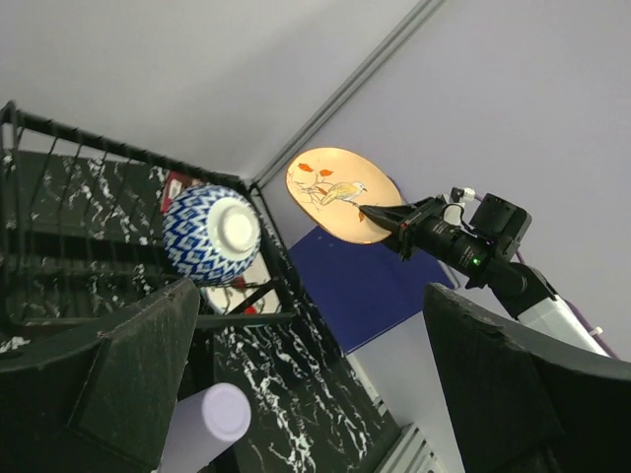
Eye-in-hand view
Measured across, the blue-and-white bowl comes to 4 inches.
From the camera's viewpoint, the farther of the cream plate at pixel (331, 181) and the blue-and-white bowl is the cream plate.
